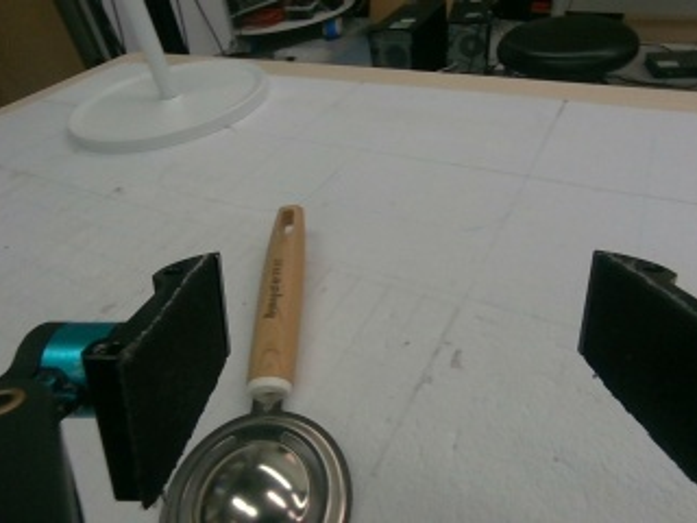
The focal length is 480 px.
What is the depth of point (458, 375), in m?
0.214
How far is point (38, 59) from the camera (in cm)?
174.8
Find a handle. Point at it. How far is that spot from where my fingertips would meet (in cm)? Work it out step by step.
Where the fingertips would meet: pixel (392, 288), depth: about 11.2 cm
Handle: pixel (275, 334), depth: about 22.0 cm
Forward = object depth - fingertip depth = 22.0 - 11.2 = 10.8 cm
Right of the fingertips: about -4.6 cm
Down from the fingertips: about 2.8 cm
Straight-line distance = sqrt(forward^2 + right^2 + down^2) = sqrt(10.8^2 + (-4.6)^2 + 2.8^2) = 12.1 cm
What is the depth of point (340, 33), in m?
2.962
